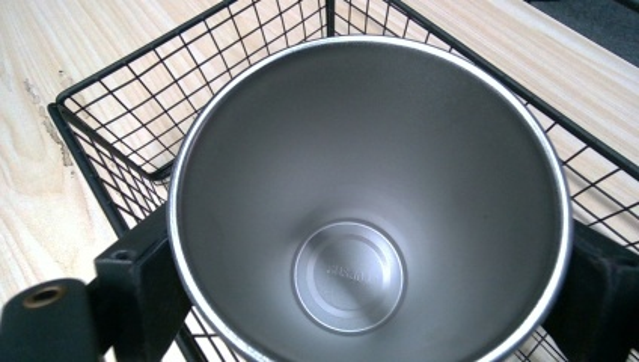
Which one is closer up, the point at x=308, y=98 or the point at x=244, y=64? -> The point at x=308, y=98.
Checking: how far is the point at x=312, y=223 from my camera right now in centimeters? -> Around 12.1 centimeters.
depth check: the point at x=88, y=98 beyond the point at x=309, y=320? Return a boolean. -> True
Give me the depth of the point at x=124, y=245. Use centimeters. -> Around 6.4 centimeters.
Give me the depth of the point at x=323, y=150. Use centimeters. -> Around 9.9 centimeters.
